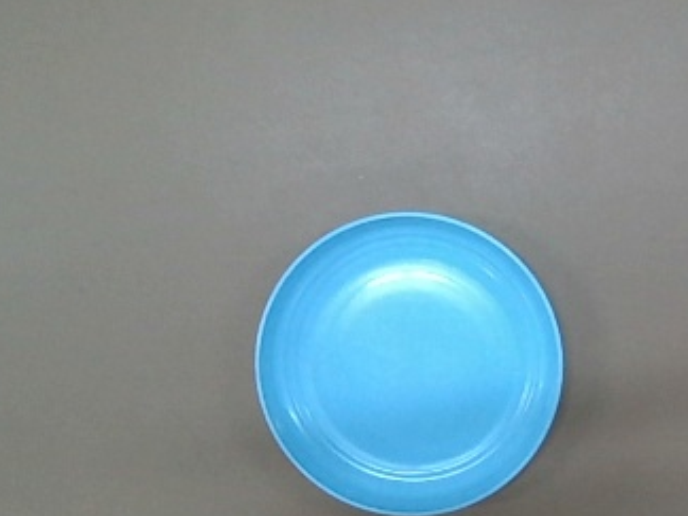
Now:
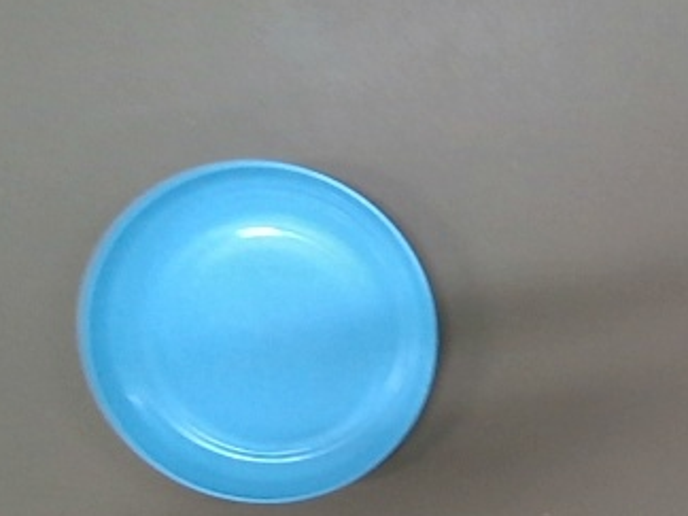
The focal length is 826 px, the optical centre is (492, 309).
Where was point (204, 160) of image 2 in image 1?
[369, 211]
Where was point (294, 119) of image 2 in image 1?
[448, 180]
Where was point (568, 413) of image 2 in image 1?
[673, 453]
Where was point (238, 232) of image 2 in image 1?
[394, 274]
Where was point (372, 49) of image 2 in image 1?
[519, 124]
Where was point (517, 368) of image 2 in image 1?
[629, 409]
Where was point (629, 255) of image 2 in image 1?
out of view
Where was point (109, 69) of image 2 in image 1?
[297, 131]
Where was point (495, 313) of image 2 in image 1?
[612, 358]
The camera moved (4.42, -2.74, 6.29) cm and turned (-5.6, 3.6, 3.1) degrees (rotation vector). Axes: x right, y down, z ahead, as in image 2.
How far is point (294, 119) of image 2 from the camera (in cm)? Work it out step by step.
Same point in image 1: (448, 180)
Lens distortion: small
Corrected for the turn = (448, 180) rotated by (5.6, -3.6, -3.1) degrees = (385, 99)
Shift in x = 385 - 294 = 91 px
Pixels from centre = 385 - 492 = -107 px
Depth = (focal length * move right - pixels from centre * move ahead) / shift = (826 * 4.42 - (-107) * 6.29) / 91 = (3650.92 - (-673.03)) / 91 = 4323.95 / 91 = 47.5 cm
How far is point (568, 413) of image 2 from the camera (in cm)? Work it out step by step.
Same point in image 1: (673, 453)
Lens distortion: small
Corrected for the turn = (673, 453) rotated by (5.6, -3.6, -3.1) degrees = (623, 361)
Shift in x = 623 - 568 = 55 px
Pixels from centre = 623 - 492 = 131 px
Depth = (focal length * move right - pixels from centre * move ahead) / shift = (826 * 4.42 - 131 * 6.29) / 55 = (3650.92 - 823.99) / 55 = 2826.93 / 55 = 51.4 cm
